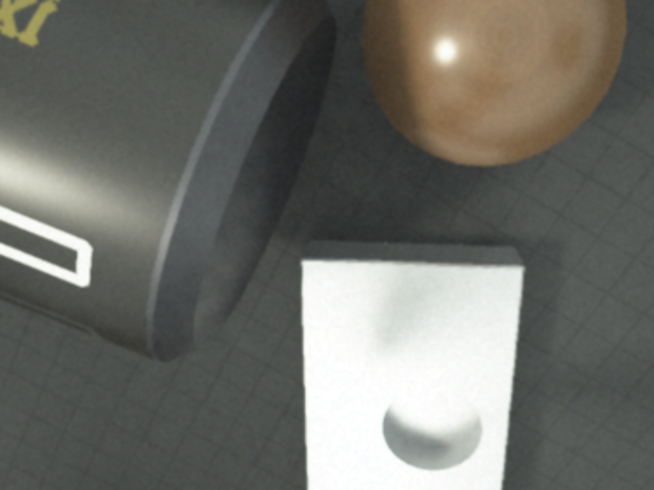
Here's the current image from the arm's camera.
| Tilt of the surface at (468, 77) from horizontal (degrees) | 22° |
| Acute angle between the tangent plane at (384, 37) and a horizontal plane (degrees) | 53° |
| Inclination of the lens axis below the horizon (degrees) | 70° |
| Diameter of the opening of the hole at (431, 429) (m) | 0.023 m |
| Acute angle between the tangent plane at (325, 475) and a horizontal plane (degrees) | 0° |
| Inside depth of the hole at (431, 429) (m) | 0.009 m |
